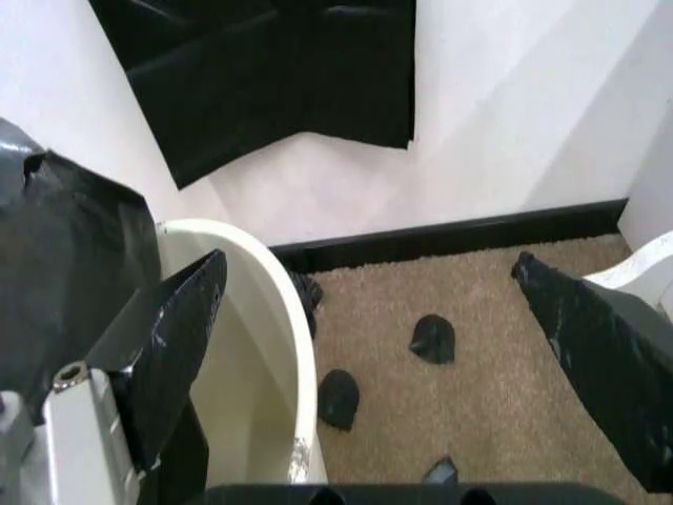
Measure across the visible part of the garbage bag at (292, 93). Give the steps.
True span ≈ 29.6 cm
Opposite edges: (135, 93), (413, 93)
Span in the image = 413 − 135 = 278 px
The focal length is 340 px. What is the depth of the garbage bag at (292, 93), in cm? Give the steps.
Depth = focal length × true span / span in the image = 340 × 29.6 / 278 = 36.2 cm
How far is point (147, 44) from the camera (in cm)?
33.9
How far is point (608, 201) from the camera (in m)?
0.526
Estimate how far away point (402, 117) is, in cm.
38.3
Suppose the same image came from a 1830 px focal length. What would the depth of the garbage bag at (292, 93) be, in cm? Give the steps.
Depth = focal length × true span / span in the image = 1830 × 29.6 / 278 = 194.8 cm
